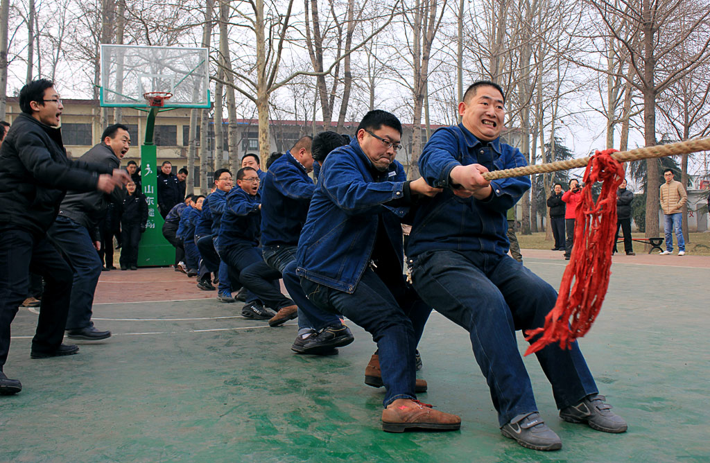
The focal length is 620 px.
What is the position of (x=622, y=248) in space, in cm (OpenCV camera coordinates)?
(778, 49, 1808)

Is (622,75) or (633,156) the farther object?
(622,75)

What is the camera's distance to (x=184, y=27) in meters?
16.6

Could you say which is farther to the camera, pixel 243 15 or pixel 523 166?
pixel 243 15

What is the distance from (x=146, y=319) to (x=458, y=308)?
4.45 meters

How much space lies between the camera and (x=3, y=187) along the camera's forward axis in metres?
4.01

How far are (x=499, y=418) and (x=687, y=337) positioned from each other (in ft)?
9.52

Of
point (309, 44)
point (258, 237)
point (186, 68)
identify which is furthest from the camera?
point (309, 44)

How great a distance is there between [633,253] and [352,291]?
13.7m

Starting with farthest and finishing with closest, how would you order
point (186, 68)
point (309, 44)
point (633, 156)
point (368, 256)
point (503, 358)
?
point (309, 44) > point (186, 68) > point (368, 256) > point (503, 358) > point (633, 156)

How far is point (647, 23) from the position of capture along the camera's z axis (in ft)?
52.2

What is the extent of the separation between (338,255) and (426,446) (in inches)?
44.4

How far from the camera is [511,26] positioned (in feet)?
68.2

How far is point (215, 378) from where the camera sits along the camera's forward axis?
395 centimetres

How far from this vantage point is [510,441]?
9.16 feet

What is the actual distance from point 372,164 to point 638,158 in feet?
5.25

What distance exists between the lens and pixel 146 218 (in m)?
13.7

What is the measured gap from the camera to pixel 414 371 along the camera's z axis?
3.19 m

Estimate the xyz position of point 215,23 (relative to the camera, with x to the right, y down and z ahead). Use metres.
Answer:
(-4.26, -6.36, 19.08)

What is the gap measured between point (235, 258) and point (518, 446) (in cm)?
457

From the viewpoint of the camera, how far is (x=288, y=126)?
2098 inches

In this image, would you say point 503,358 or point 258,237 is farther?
point 258,237

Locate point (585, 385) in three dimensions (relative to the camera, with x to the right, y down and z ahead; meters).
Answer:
(1.12, 0.74, 3.02)
